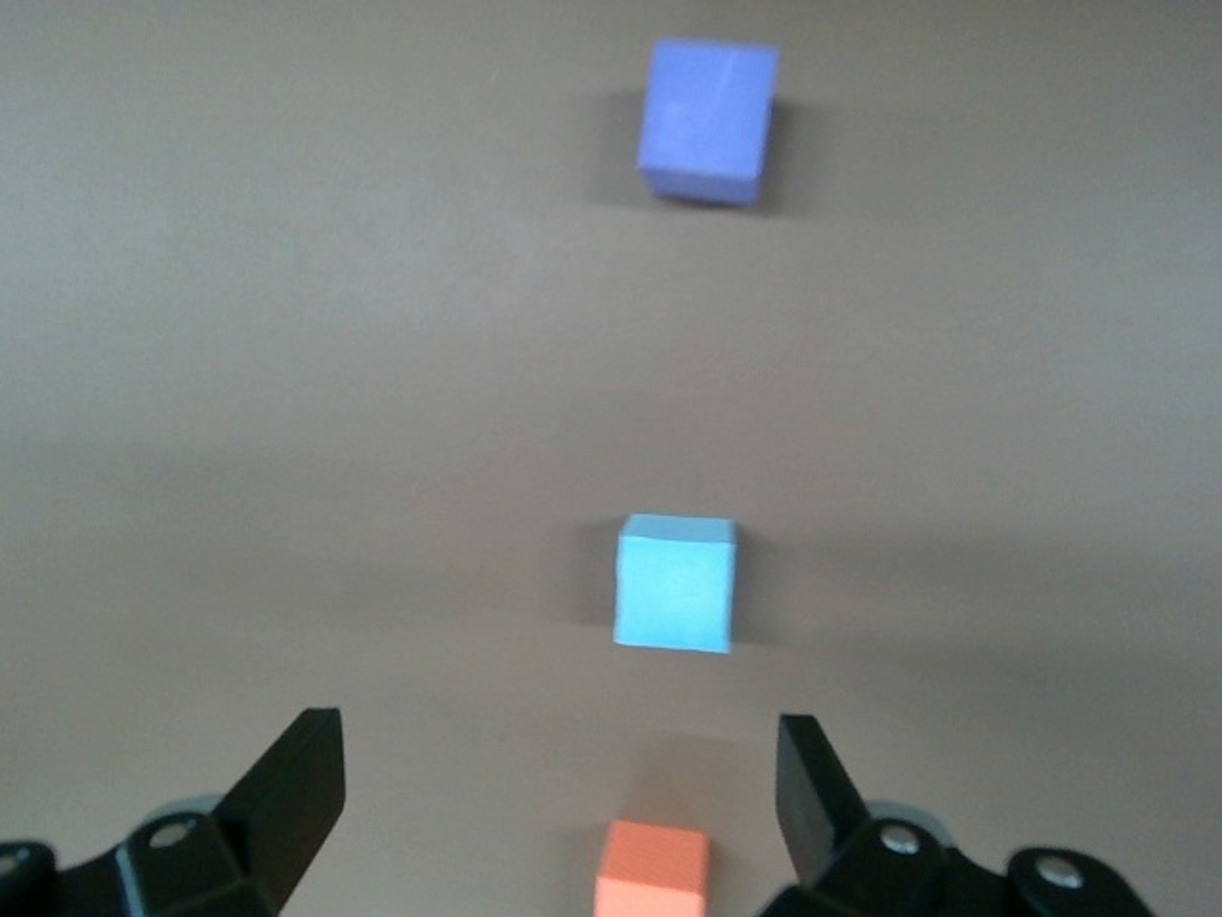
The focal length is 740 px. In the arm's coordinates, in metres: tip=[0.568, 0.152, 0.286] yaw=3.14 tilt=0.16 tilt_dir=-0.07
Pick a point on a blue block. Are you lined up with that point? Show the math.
Blue block: pixel (676, 558)
Spot straight below the gripper: (668, 509)
Error right in the picture ≈ 0.009 m
Error up in the picture ≈ -0.017 m
Picture right, in the arm's axes = (cos(yaw), sin(yaw)) = (cos(3.14), sin(3.14)) = (-1.000, 0.002)
Picture up, in the arm's axes = (-sin(yaw), cos(yaw)) = (-0.002, -1.000)
Move = error right × picture right + error up × picture up = 0.009 × (-1.000, 0.002) + (-0.017) × (-0.002, -1.000) = (-0.009, 0.017) m
New position = tip + move = (0.568, 0.152) + (-0.009, 0.017) = (0.559, 0.169) m
Length of the move = √((-0.009)² + 0.017²) = 0.019 m
Lined up (within 0.02 m)? 0.019 < 0.02, so yes
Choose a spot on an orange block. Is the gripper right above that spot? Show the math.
Orange block: pixel (655, 868)
Spot straight below the gripper: (668, 509)
Error right in the picture ≈ -0.007 m
Error up in the picture ≈ -0.211 m
Picture right, in the arm's axes = (cos(yaw), sin(yaw)) = (cos(3.14), sin(3.14)) = (-1.000, 0.002)
Picture up, in the arm's axes = (-sin(yaw), cos(yaw)) = (-0.002, -1.000)
Move = error right × picture right + error up × picture up = -0.007 × (-1.000, 0.002) + (-0.211) × (-0.002, -1.000) = (0.007, 0.211) m
New position = tip + move = (0.568, 0.152) + (0.007, 0.211) = (0.575, 0.363) m
Length of the move = √(0.007² + 0.211²) = 0.211 m
Lined up (within 0.02 m)? 0.211 ≥ 0.02, so no
